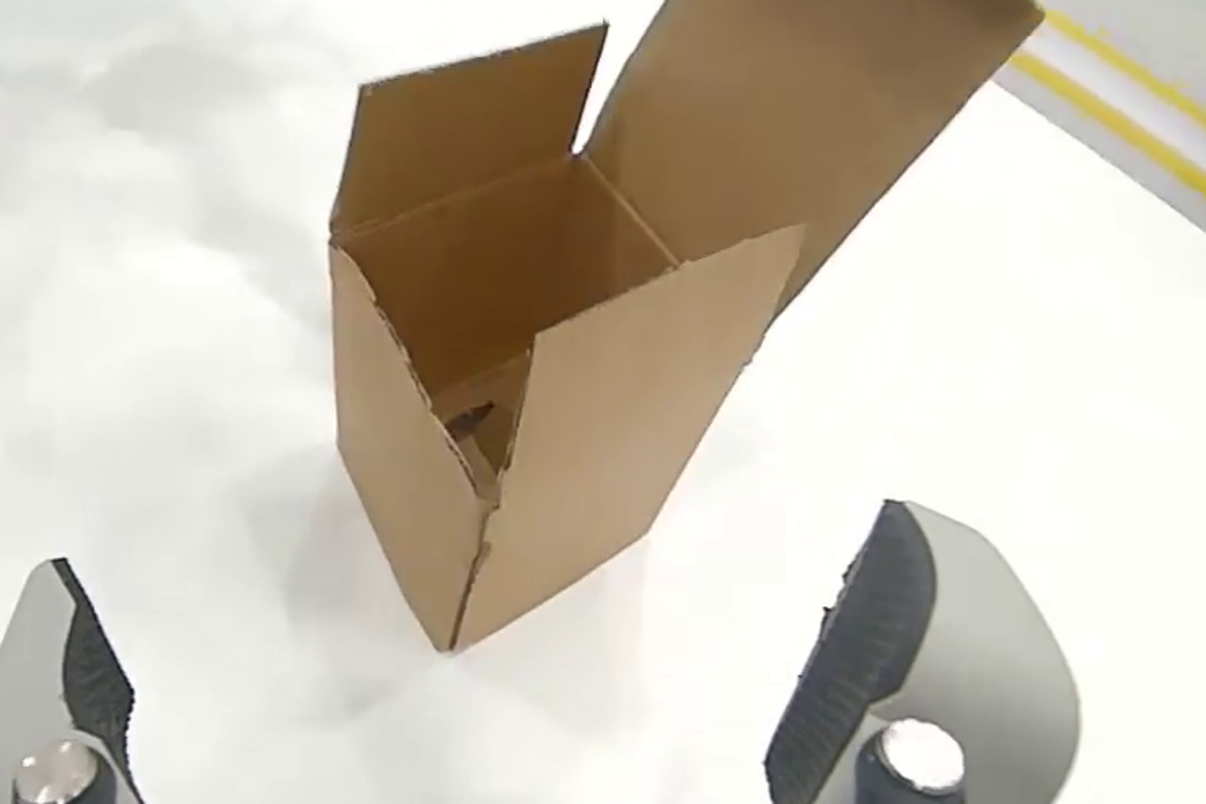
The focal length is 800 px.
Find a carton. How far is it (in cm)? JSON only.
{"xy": [818, 82], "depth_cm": 16.4}
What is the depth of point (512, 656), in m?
0.232
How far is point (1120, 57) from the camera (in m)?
1.741
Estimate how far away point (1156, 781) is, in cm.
23.3
